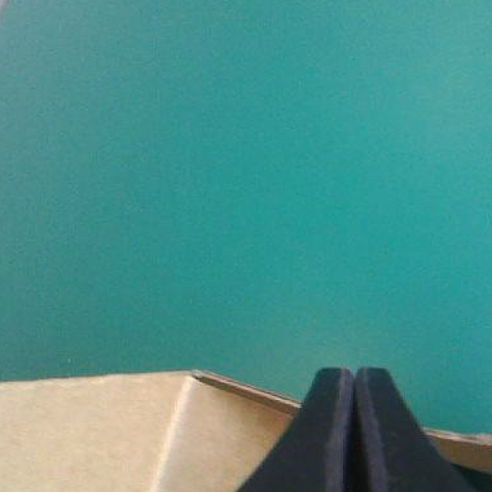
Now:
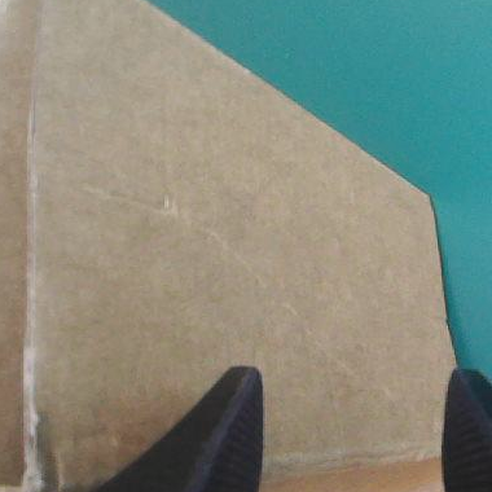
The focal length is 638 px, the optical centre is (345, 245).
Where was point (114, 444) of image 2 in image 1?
out of view
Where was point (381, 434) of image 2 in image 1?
out of view
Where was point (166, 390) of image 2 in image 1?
out of view
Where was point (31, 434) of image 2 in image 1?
out of view
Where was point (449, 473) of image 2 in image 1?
on the gripper
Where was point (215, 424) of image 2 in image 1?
on the gripper
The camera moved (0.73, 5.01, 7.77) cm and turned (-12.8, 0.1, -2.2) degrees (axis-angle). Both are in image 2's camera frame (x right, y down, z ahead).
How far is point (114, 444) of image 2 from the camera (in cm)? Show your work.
In image 1: out of view, so can't triangulate
Depth ≈ 11.0 cm
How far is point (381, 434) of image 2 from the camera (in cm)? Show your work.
In image 1: out of view, so can't triangulate
Depth ≈ 18.7 cm
